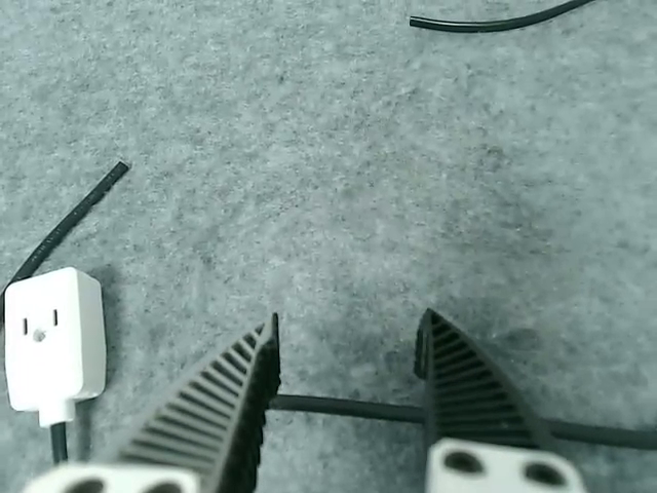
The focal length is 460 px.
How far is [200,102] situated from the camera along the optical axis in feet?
0.75

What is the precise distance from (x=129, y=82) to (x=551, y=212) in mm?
212

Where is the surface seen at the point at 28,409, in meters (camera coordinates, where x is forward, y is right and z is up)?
(0.164, -0.105, -0.057)

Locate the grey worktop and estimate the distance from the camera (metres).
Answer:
(339, 185), 0.200 metres

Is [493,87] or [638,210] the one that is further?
[493,87]

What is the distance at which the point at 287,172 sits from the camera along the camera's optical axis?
20.6cm

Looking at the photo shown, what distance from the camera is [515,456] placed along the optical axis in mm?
75

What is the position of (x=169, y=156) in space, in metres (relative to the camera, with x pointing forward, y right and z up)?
(0.218, -0.073, 0.043)

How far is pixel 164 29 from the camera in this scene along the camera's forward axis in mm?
253

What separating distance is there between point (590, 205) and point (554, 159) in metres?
0.02

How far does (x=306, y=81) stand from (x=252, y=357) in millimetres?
160

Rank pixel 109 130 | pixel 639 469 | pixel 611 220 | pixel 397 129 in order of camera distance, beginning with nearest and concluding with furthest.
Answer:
pixel 639 469
pixel 611 220
pixel 397 129
pixel 109 130

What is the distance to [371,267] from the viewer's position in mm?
183

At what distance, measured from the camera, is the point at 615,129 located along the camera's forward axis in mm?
194

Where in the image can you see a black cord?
[349,410]

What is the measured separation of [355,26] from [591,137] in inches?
4.88

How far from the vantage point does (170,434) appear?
0.276ft

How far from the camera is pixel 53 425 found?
163 mm
